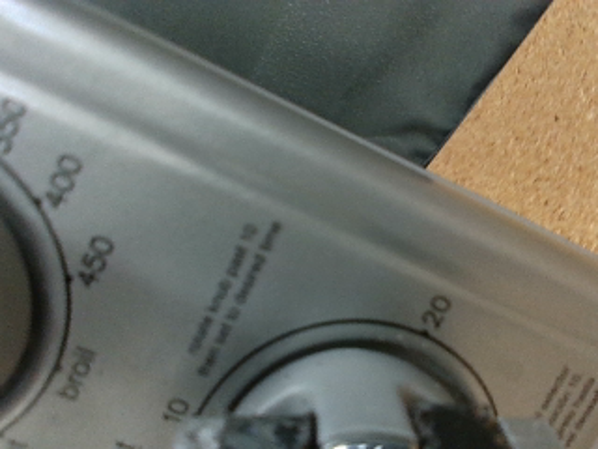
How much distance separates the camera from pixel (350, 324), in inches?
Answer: About 2.8 in.
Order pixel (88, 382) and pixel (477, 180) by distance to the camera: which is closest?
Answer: That would be pixel (88, 382).
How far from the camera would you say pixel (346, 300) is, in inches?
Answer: That's 2.8 in.
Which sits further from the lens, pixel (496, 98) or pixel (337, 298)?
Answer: Pixel (496, 98) is deeper.
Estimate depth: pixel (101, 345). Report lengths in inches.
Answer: Roughly 2.7 in from the viewpoint.
